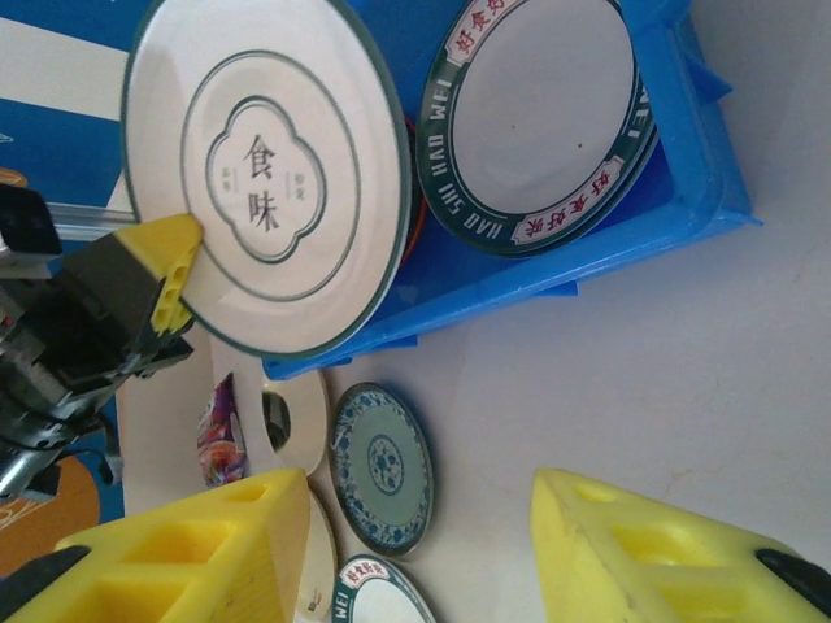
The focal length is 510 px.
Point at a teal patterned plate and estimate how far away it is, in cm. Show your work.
Location: (382, 470)
Edge pixels: (364, 383), (398, 555)
Span in the image = √((398 - 364)² + (555 - 383)²) = 175 px
True span ≈ 14.9 cm
Depth = focal length · true span / span in the image = 510 · 14.9 / 175 = 43.4 cm
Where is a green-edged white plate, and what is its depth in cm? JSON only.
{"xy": [373, 593], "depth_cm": 47.1}
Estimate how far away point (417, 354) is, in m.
0.43
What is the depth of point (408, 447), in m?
0.43
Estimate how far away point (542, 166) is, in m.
0.31
